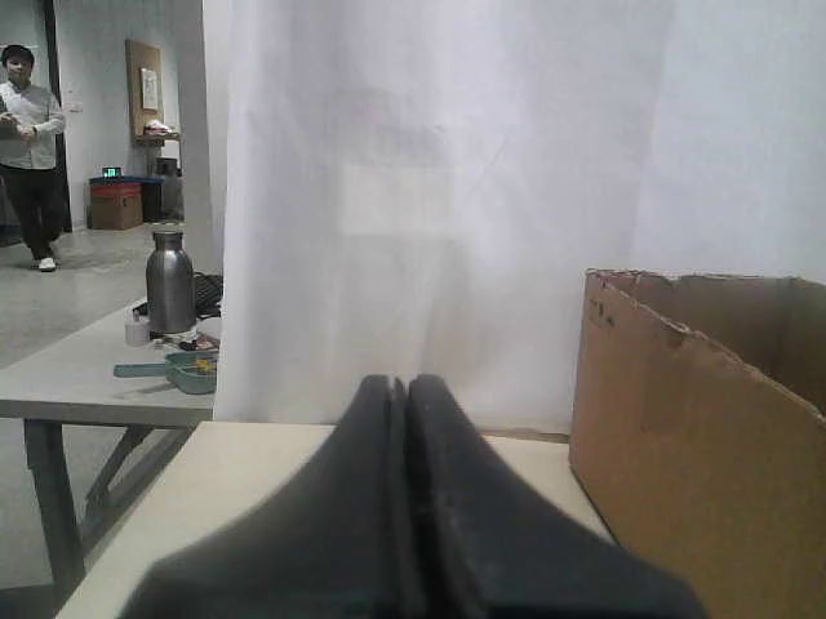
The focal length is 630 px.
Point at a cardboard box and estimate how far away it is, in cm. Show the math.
Pixel: (116, 203)
Opposite edges: (116, 183), (116, 228)
Size in pixels = 228 - 183 = 45 px
Physical size ≈ 37.7 cm
Depth = focal length × physical size / size in pixels = 630 × 37.7 / 45 = 527.8 cm
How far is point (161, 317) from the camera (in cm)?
109.7
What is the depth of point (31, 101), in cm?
412.1
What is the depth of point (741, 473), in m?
0.36
